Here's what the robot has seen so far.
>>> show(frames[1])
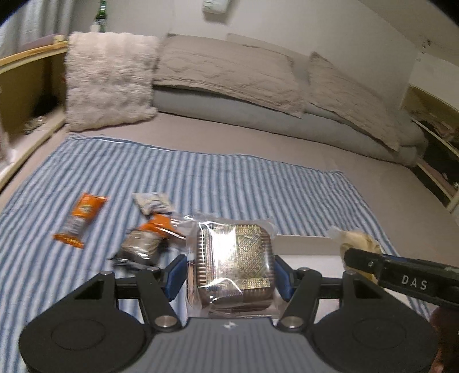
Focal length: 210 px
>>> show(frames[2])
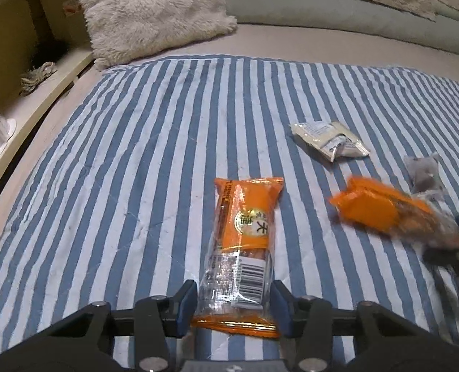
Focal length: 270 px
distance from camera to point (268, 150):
27.7 cm
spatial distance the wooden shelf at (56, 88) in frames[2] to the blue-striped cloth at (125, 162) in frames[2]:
31.6 cm
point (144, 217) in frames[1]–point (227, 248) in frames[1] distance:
31.1 cm
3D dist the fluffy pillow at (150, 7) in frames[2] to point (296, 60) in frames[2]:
30.6 cm
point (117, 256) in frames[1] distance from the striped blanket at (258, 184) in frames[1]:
39.3 cm
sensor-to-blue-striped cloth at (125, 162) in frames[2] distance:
25.3 cm
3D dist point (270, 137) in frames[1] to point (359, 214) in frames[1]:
51.0 cm
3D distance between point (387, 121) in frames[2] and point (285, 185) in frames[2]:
19.4 cm
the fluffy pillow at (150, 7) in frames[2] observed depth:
44.1 cm
